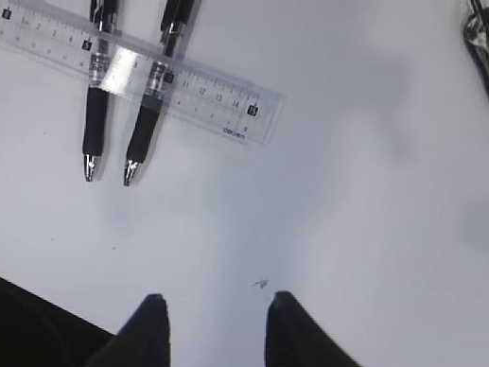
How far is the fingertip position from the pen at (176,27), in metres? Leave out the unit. 0.187
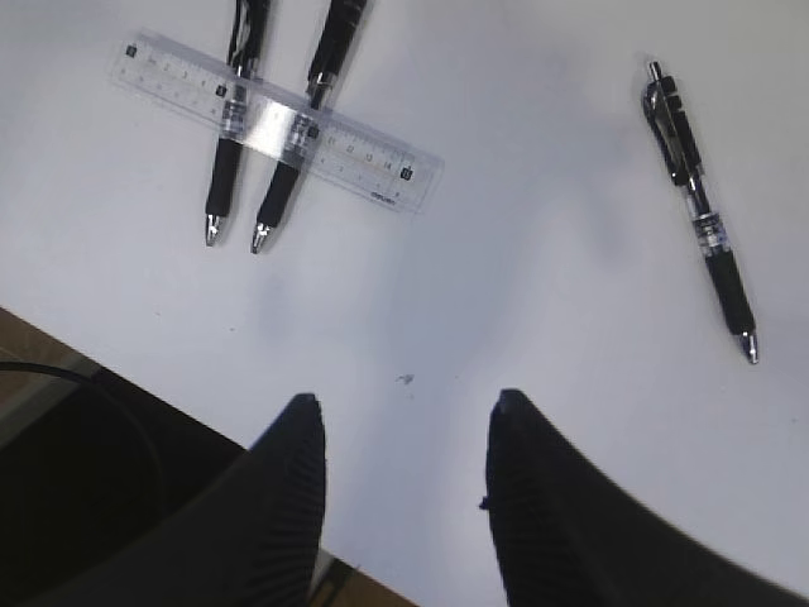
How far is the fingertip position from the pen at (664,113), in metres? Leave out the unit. 0.229
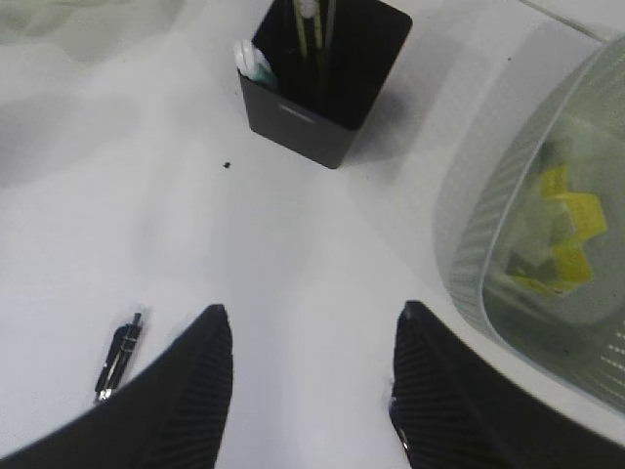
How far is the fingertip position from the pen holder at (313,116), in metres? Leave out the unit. 0.162
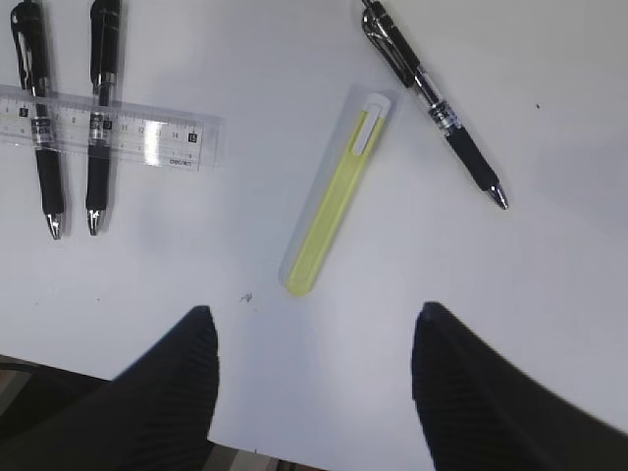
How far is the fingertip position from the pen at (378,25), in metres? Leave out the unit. 0.203
